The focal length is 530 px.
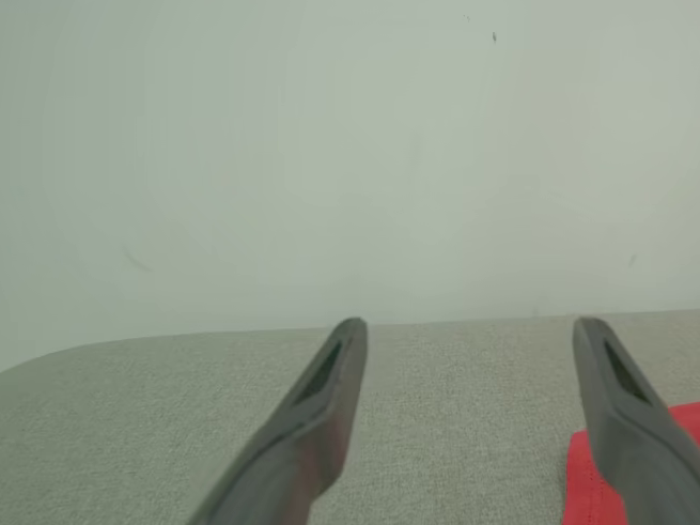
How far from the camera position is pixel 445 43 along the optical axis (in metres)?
0.509

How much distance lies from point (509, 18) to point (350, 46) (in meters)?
0.152

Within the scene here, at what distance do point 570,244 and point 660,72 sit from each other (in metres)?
0.197

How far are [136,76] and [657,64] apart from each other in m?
0.493

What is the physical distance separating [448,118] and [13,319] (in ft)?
1.545

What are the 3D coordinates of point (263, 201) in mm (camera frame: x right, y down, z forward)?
(-82, -59, 556)

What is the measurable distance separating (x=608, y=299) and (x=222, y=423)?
0.439m

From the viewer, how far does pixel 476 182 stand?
1.782 ft

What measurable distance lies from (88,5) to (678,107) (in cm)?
55.7

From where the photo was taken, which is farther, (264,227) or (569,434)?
(264,227)

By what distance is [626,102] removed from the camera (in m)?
0.511

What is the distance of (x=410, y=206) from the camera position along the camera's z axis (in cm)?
55.3

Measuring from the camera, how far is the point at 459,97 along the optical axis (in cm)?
52.1

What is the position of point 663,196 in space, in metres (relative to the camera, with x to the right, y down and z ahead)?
(0.335, -0.073, 0.534)

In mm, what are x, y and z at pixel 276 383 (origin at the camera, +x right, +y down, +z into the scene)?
(-47, 79, 367)

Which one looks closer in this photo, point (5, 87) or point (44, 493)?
point (44, 493)

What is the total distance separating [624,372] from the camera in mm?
84

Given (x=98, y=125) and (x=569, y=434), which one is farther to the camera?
(x=98, y=125)

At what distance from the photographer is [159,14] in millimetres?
513

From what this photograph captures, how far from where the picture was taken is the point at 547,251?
0.559 metres

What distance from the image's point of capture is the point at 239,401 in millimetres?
351
